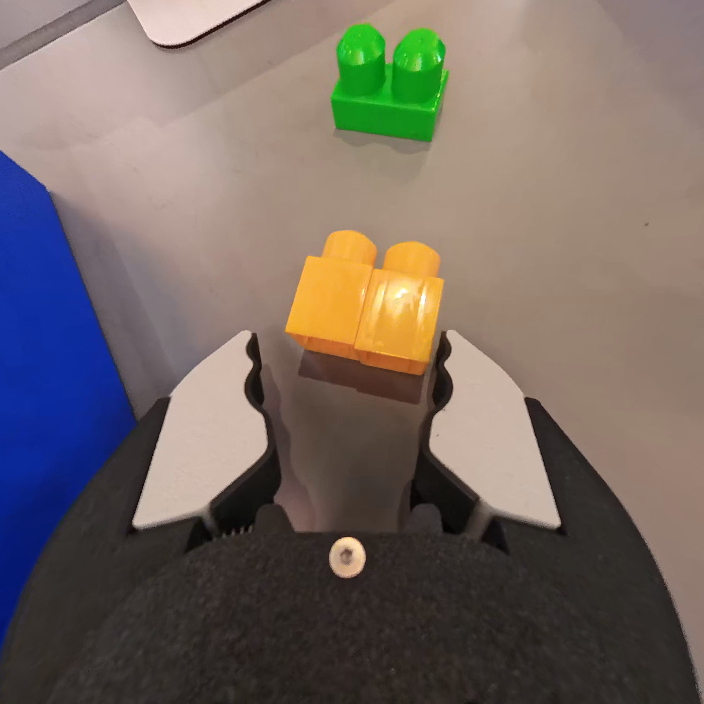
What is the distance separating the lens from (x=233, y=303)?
171 millimetres

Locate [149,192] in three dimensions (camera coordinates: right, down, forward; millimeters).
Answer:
(-136, -107, 199)

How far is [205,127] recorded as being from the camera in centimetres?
20.7

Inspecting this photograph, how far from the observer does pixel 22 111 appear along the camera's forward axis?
0.234 metres

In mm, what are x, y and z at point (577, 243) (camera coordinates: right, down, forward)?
(118, -57, 155)

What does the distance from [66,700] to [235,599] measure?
0.020m

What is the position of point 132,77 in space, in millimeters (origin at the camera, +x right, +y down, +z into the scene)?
(-170, -212, 229)

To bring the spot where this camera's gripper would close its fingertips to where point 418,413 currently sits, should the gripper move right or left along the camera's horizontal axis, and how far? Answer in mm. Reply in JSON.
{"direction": "right", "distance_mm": 33}

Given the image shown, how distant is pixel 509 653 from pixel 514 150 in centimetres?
21.9

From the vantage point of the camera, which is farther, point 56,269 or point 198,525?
point 56,269

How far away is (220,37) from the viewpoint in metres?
0.228

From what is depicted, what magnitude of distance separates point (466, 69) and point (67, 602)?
11.46 inches

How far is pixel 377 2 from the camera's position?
216 mm

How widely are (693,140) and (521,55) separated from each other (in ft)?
0.363

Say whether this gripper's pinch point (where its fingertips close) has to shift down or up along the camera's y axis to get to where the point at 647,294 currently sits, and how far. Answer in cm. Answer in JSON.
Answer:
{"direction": "up", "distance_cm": 1.8}

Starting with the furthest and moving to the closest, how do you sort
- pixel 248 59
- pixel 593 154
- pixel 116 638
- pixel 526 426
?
pixel 248 59
pixel 593 154
pixel 526 426
pixel 116 638

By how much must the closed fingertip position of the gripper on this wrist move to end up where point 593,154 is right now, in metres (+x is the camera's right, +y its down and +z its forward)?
(0.136, -0.101, 0.023)

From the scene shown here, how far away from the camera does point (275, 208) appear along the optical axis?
0.602 ft

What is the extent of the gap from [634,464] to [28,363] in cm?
25.4

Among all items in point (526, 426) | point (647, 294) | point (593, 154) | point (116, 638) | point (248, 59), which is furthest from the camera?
point (248, 59)

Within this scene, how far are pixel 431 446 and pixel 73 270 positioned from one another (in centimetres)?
23.0

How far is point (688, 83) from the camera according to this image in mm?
169

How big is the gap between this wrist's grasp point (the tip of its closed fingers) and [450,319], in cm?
5.4

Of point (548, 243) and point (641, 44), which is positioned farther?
point (641, 44)

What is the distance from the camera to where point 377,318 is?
0.124 metres

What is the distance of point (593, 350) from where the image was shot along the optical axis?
0.141m

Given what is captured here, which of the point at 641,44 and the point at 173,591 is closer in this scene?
the point at 173,591
